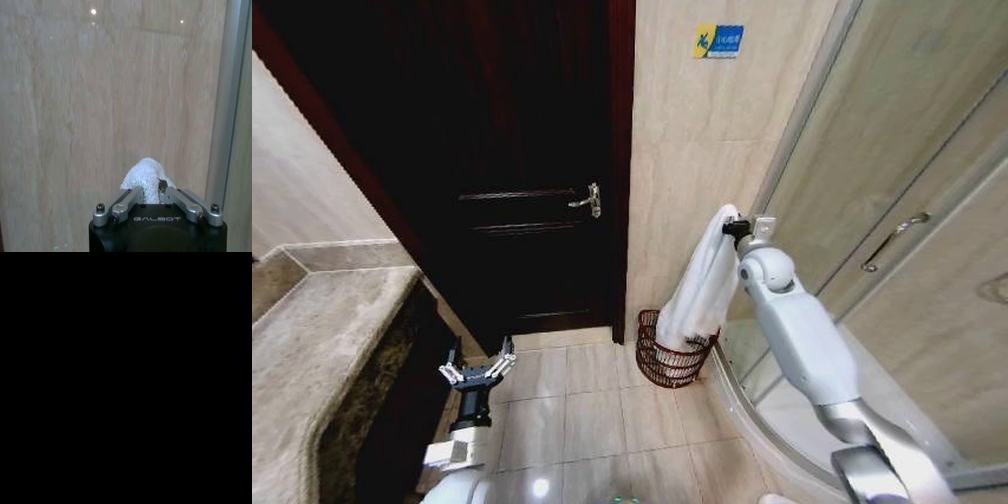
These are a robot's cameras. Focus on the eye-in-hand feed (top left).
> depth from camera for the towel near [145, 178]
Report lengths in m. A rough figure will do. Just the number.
0.19
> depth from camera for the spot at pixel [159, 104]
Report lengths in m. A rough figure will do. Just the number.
0.40
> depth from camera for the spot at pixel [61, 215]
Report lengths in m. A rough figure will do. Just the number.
0.41
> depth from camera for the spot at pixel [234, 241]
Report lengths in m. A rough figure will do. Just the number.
0.48
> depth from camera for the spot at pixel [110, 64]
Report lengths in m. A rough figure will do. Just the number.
0.37
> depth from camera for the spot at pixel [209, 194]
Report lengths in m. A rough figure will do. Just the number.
0.44
